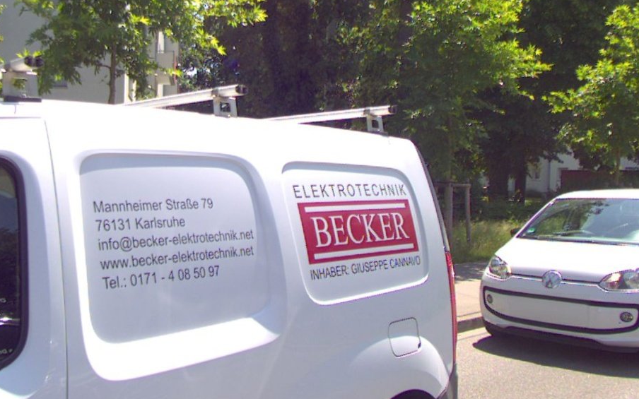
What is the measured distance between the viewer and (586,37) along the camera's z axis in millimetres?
25487

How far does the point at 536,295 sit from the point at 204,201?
521 cm

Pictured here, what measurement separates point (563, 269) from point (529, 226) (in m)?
1.15

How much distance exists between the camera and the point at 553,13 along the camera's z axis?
25634 millimetres

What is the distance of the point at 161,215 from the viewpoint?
2.18 m

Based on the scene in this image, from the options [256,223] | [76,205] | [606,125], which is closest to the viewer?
[76,205]

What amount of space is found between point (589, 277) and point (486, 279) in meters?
0.94

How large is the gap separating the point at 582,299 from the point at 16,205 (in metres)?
5.91

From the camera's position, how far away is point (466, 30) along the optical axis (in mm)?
12666

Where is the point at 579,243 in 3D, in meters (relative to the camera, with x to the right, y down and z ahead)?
(2.35, 0.39, 7.12)

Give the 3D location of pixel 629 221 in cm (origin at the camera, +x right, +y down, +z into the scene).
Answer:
(359, 24, 922)

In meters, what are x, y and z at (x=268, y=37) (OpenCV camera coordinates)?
(-1.22, -3.60, 16.20)

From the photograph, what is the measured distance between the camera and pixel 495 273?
733 cm

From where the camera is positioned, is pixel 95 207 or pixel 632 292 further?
pixel 632 292

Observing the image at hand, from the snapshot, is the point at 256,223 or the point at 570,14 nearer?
the point at 256,223

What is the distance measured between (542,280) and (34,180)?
5797 mm

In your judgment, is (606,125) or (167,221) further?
(606,125)

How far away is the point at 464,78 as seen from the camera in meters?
13.2

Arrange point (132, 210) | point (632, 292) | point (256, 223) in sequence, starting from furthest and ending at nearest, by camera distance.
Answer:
point (632, 292) → point (256, 223) → point (132, 210)

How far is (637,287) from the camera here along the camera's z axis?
6.65 m

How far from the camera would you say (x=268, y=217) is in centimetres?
254

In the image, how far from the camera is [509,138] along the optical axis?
2744 centimetres

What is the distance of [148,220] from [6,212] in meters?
0.44
